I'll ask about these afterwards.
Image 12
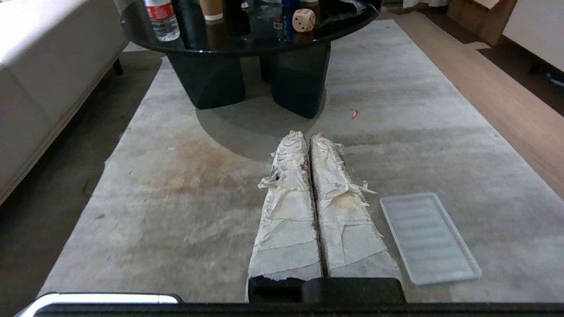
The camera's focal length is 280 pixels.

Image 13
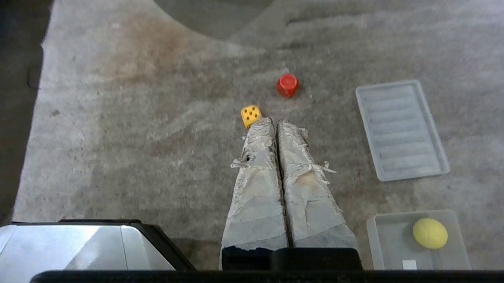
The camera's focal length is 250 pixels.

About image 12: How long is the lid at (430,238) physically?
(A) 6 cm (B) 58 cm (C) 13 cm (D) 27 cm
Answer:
D
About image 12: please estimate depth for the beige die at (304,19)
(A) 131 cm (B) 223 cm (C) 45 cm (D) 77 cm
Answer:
D
